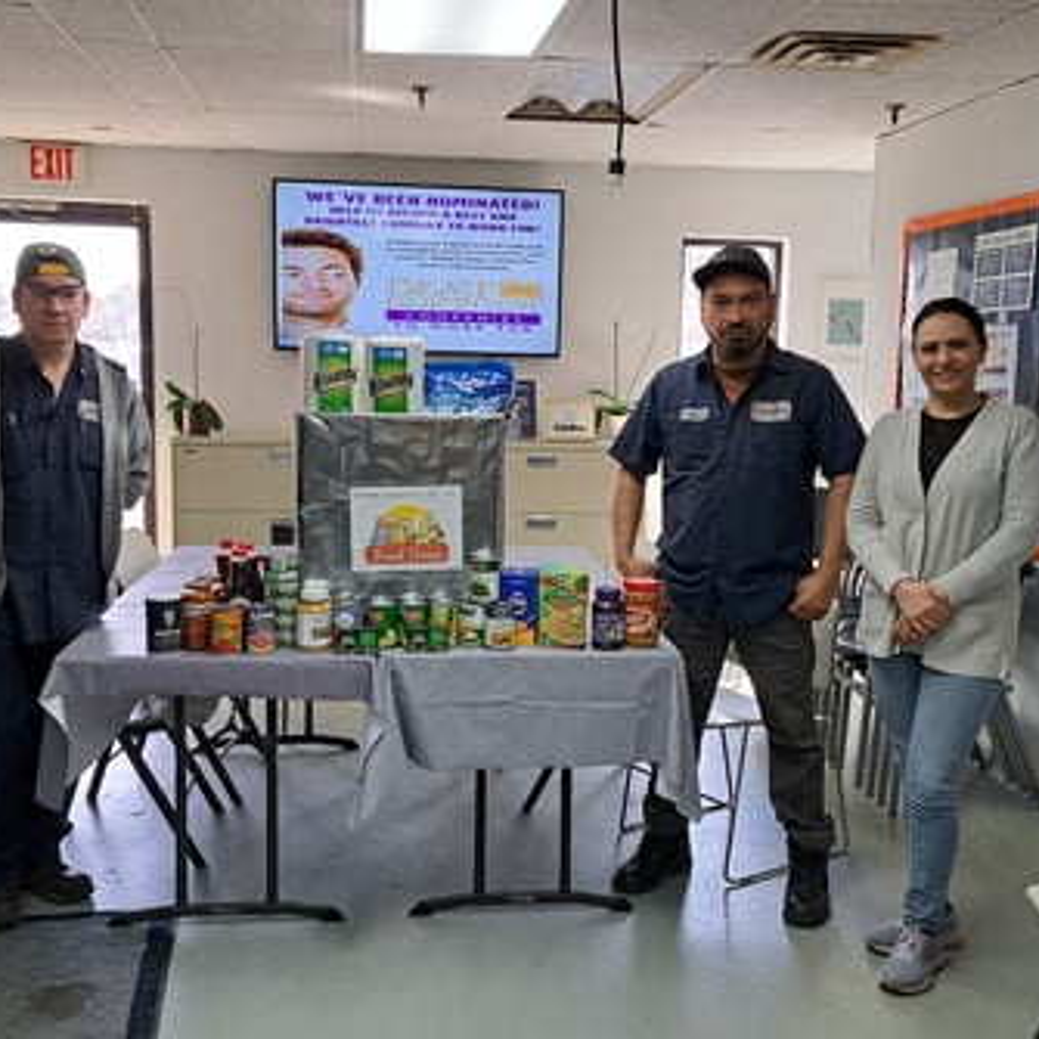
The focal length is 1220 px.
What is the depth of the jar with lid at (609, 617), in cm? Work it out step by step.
Endpoints: (607, 584), (607, 650)
True size ≈ 14.5 cm
Size in the image = 650 − 584 = 66 px
Depth = focal length × true size / size in the image = 1220 × 14.5 / 66 = 268.0 cm
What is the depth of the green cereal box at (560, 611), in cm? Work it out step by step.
Endpoints: (565, 564), (562, 648)
True size ≈ 18.6 cm
Size in the image = √((565 − 562)² + (648 − 564)²) = 84 px
Depth = focal length × true size / size in the image = 1220 × 18.6 / 84 = 270.1 cm
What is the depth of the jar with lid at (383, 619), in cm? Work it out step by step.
Endpoints: (381, 594), (387, 649)
True size ≈ 12.0 cm
Size in the image = √((387 − 381)² + (649 − 594)²) = 55 px
Depth = focal length × true size / size in the image = 1220 × 12.0 / 55 = 266.2 cm
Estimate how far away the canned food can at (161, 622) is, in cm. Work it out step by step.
Endpoints: (164, 598), (164, 652)
True size ≈ 11.7 cm
Size in the image = 652 − 598 = 54 px
Depth = focal length × true size / size in the image = 1220 × 11.7 / 54 = 264.3 cm
